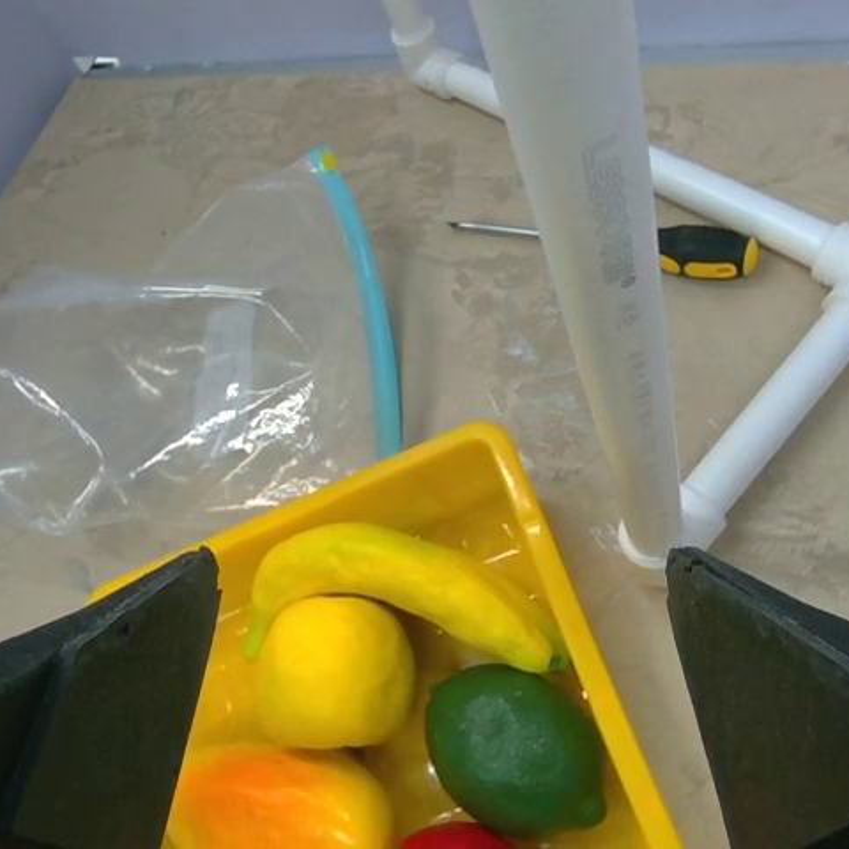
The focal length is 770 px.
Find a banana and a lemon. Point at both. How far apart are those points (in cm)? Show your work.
Banana: at (351, 558), depth ≈ 36.1 cm
Lemon: at (335, 671), depth ≈ 34.3 cm
Offset in the image plane ≈ 4.8 cm
Depth offset = 36.1 − 34.3 = 1.8 cm
Distance = √(offset in the image plane² + depth offset²) = √(4.8² + 1.8²) = 5.1 cm
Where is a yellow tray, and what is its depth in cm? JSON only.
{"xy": [450, 494], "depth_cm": 41.0}
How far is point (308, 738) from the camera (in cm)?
34.1
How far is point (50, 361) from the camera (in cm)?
56.4
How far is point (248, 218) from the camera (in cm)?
58.3
